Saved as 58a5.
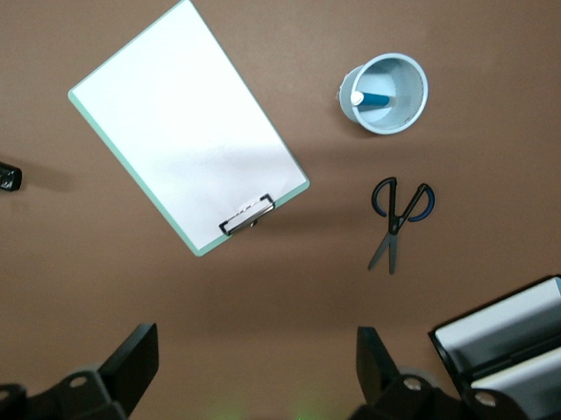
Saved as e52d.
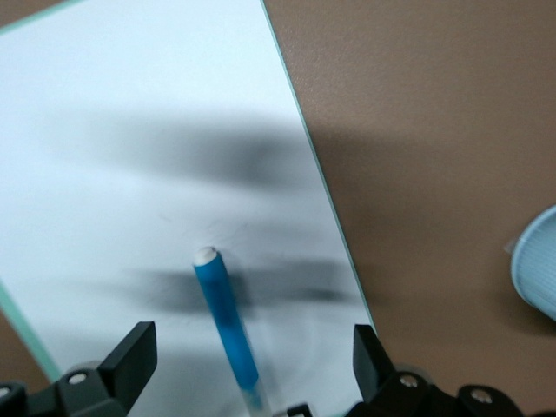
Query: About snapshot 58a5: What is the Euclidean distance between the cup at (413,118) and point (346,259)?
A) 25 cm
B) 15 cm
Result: A)
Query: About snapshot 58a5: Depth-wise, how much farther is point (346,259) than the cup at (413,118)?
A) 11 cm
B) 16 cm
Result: B)
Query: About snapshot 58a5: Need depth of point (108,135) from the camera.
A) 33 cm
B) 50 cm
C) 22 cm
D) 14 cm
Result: B)
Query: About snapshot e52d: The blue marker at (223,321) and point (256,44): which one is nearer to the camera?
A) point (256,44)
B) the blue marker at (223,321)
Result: A)
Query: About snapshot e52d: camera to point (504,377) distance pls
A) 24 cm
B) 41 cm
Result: A)
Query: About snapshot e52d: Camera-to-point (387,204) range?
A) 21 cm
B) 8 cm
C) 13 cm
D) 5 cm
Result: A)
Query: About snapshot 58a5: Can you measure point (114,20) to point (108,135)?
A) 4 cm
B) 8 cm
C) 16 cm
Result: C)
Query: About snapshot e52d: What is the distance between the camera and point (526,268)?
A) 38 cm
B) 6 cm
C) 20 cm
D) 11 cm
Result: C)
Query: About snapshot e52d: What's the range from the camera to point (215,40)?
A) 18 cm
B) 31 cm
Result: A)
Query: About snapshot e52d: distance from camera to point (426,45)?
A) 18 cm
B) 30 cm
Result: A)
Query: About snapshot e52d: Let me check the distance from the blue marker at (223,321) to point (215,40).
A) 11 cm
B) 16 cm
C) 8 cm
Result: B)
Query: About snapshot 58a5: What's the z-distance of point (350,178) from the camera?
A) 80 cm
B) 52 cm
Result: B)
